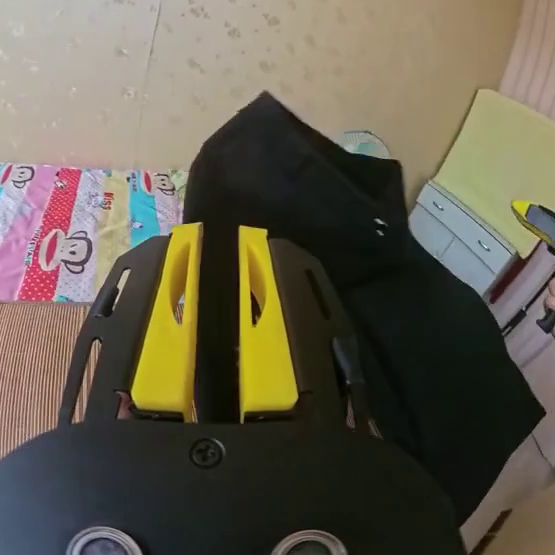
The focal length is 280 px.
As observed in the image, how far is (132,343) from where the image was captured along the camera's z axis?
2.71 inches

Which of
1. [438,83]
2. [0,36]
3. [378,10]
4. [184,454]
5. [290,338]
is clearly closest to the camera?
[184,454]

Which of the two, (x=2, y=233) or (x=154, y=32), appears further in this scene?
(x=154, y=32)

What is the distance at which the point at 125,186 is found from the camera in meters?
1.128

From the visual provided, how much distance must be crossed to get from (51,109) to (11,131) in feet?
0.806

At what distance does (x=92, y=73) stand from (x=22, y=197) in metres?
0.649

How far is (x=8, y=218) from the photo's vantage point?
0.720 metres

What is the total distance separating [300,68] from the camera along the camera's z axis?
130.3 centimetres

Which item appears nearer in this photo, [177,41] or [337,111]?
[177,41]

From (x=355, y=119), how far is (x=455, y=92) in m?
1.120

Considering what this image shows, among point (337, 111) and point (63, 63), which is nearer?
point (63, 63)

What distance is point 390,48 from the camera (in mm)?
1383

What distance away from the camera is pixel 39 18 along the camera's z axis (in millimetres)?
537

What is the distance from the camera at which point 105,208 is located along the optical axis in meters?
0.985

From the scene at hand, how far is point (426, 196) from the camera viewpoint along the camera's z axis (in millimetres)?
2268

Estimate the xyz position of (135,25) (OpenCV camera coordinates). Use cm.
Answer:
(-56.8, -108.4, 78.6)

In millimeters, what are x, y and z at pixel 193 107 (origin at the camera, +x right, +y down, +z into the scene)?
(-407, -871, 1228)

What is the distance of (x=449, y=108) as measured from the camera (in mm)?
1930

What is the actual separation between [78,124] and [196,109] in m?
0.617

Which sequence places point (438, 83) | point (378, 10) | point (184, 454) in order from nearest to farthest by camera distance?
point (184, 454)
point (378, 10)
point (438, 83)

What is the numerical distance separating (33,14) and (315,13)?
1410mm

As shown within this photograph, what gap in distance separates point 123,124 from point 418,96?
205.1 cm

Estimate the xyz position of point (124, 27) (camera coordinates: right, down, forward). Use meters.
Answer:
(-0.614, -1.070, 0.769)
